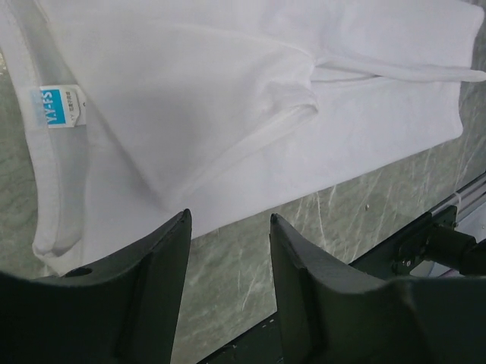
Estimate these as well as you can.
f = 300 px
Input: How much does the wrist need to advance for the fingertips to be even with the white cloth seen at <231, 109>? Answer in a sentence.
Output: The white cloth seen at <231, 109> lies ahead of the gripper tips, along the gripper axis, by 12.6 cm.
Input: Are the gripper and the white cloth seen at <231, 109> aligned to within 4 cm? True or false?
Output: true
